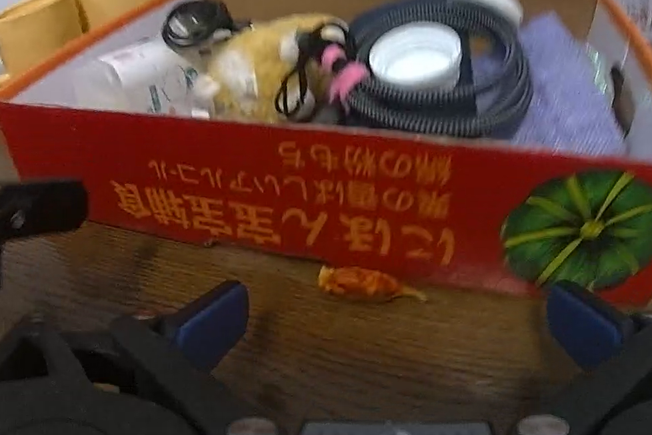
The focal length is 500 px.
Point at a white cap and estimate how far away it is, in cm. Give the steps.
Location: (417, 62)
Endpoints: (369, 55), (461, 55)
Apparent size = 461 - 369 = 92 px
Physical size ≈ 4.2 cm
Depth = focal length × physical size / apparent size = 500 × 4.2 / 92 = 22.8 cm
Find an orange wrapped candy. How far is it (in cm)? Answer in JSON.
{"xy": [369, 284], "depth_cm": 18.2}
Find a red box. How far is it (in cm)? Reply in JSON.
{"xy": [350, 198], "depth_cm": 17.3}
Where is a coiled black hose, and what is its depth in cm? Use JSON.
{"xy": [441, 99], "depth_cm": 20.5}
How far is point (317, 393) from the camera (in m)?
0.154
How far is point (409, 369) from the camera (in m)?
0.162
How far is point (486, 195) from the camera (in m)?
0.161
